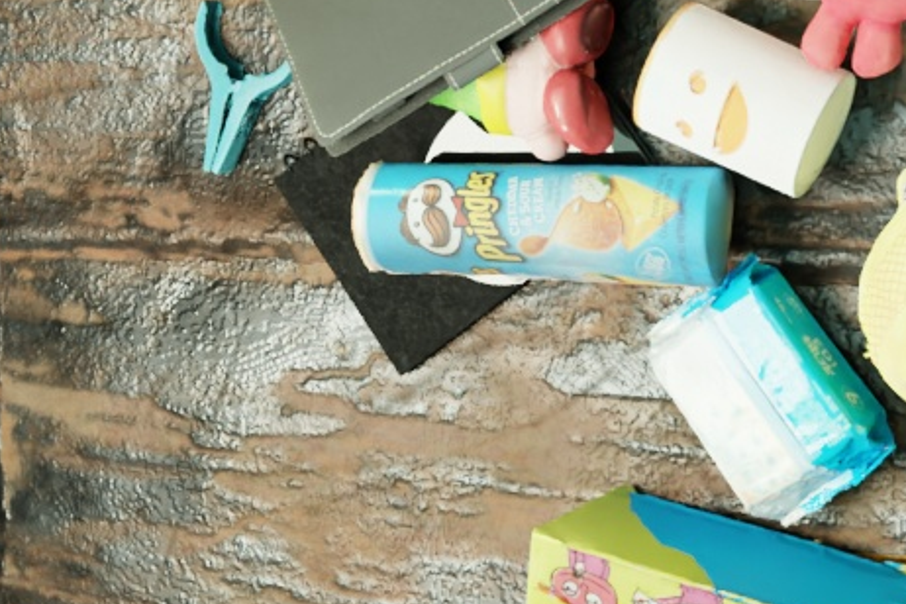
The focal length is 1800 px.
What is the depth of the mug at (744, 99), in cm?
105.6
